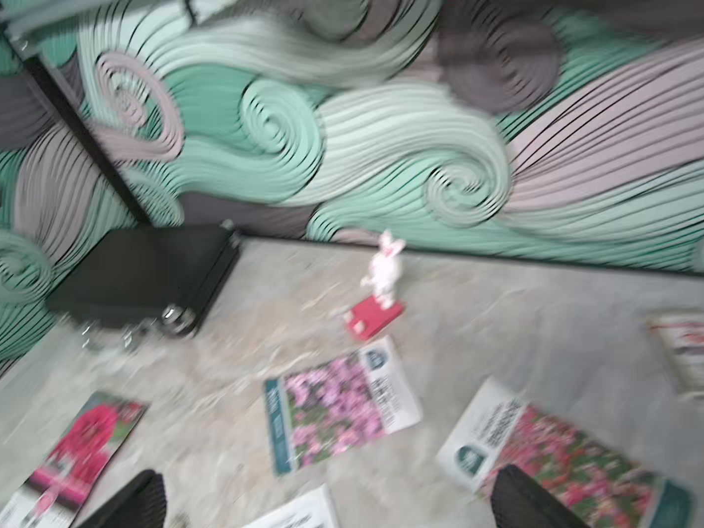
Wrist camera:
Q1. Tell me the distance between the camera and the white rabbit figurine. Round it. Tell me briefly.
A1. Depth: 43 cm.

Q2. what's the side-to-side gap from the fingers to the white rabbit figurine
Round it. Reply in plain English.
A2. 8 cm right to line up with the white rabbit figurine.

